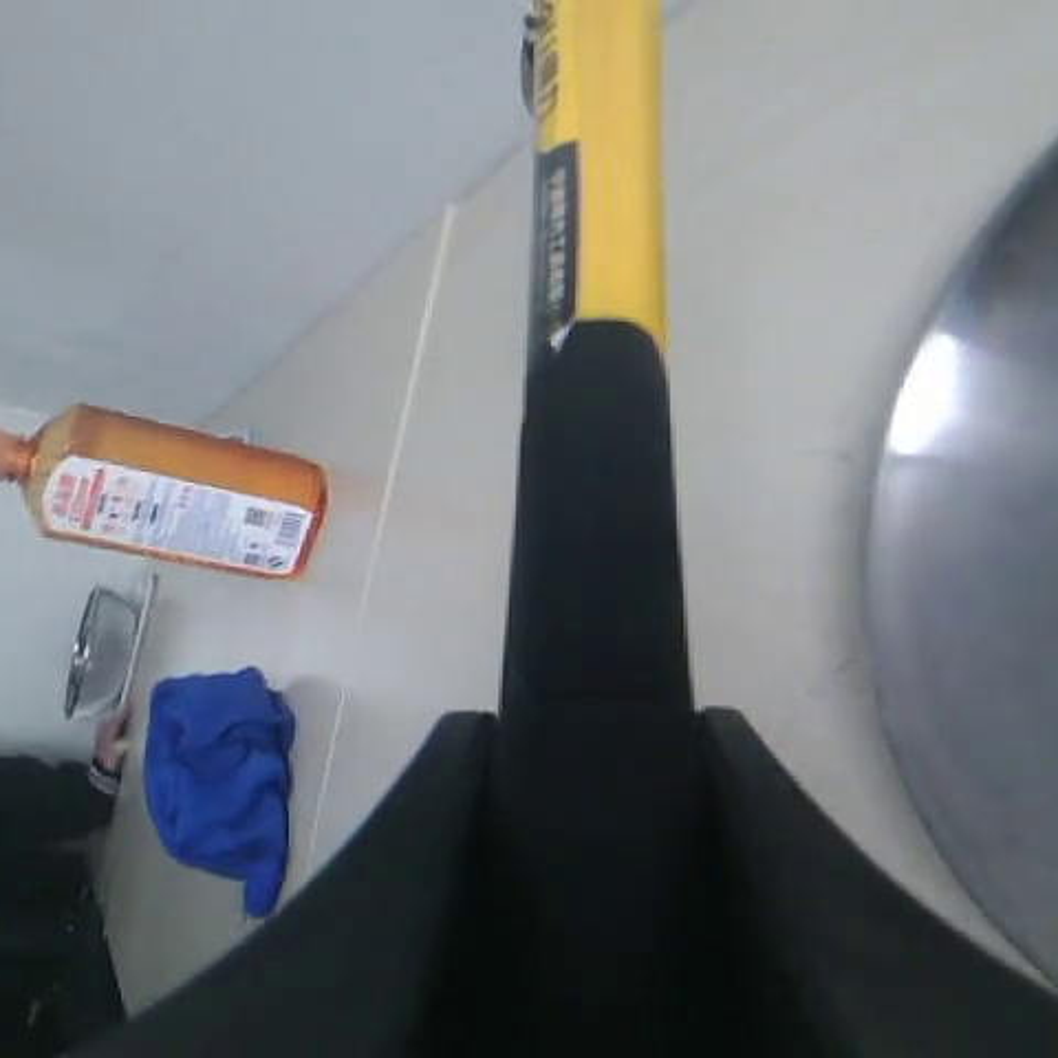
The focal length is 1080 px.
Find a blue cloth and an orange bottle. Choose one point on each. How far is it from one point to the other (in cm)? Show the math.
Blue cloth: pixel (221, 728), depth ≈ 76.6 cm
Orange bottle: pixel (109, 479), depth ≈ 79.9 cm
Offset in the image plane ≈ 19.8 cm
Depth offset = 79.9 - 76.6 = 3.3 cm
Total distance = sqrt(offset in the image plane^2 + depth offset^2) = sqrt(19.8^2 + 3.3^2) = 20.1 cm
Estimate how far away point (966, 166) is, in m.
0.307
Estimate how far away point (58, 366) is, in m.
1.448
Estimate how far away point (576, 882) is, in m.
0.086
